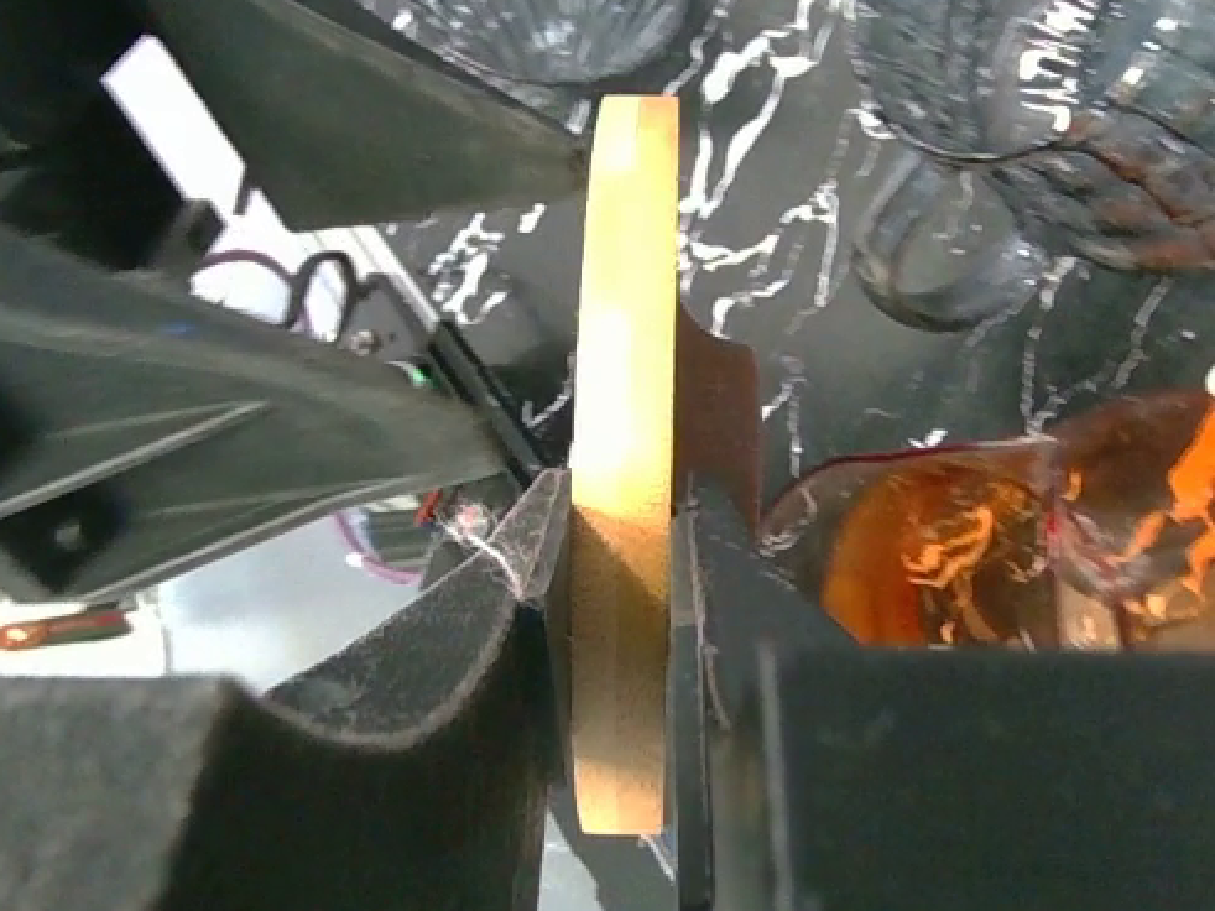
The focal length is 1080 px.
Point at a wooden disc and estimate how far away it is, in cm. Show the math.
Position in the image: (632, 186)
Edge pixels: (570, 463), (671, 466)
Size in the image = √((671 - 570)² + (466 - 463)²) = 101 px
Physical size ≈ 1.2 cm
Distance from the camera = focal length · physical size / size in the image = 1080 · 1.2 / 101 = 12.8 cm
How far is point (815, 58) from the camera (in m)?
0.364
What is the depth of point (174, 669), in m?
0.890
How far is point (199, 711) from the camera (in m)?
0.032
